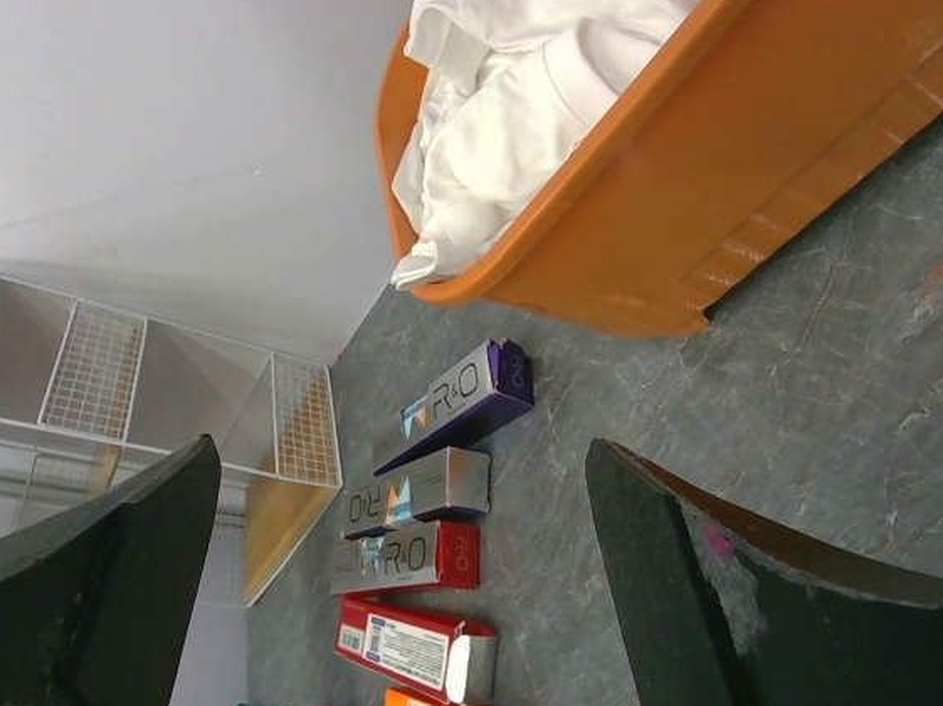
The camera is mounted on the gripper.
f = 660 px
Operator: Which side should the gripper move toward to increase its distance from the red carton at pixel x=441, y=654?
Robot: left
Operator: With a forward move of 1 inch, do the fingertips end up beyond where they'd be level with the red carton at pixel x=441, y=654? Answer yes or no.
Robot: no
